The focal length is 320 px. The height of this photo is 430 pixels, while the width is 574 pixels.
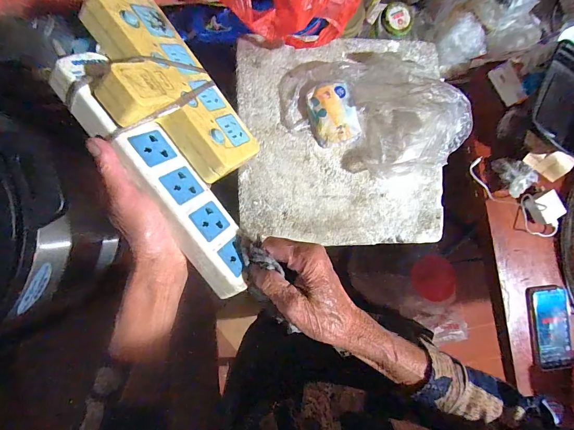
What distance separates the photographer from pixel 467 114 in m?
0.385

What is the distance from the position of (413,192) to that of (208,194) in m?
0.286

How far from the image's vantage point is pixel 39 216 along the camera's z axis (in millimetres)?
288

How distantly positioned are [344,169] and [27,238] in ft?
1.153

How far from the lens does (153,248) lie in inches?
10.44

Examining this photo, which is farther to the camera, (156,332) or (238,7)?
(238,7)

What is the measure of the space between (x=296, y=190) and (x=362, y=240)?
0.112 meters

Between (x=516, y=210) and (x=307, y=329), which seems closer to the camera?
(x=307, y=329)

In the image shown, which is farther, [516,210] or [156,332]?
[516,210]

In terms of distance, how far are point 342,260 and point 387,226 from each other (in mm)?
647

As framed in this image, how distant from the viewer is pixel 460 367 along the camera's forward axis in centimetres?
29.8

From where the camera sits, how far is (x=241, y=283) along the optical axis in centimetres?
28.7

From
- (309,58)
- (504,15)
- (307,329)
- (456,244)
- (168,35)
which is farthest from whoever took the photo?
(456,244)

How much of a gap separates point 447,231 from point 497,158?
0.359 m

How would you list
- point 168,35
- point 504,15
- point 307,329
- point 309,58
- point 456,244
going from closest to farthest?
point 307,329 → point 168,35 → point 309,58 → point 504,15 → point 456,244

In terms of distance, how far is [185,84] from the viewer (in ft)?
0.988

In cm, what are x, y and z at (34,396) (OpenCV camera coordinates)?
(-40.5, 29.1, 50.8)

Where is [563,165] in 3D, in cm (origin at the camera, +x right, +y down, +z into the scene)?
(54.7, -9.7, 62.8)

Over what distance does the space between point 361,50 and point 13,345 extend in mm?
682

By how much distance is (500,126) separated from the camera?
2.165ft

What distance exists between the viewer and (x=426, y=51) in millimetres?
448

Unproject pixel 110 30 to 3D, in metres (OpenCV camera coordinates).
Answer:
(-0.153, -0.159, 0.274)

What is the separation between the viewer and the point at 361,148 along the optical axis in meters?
0.433
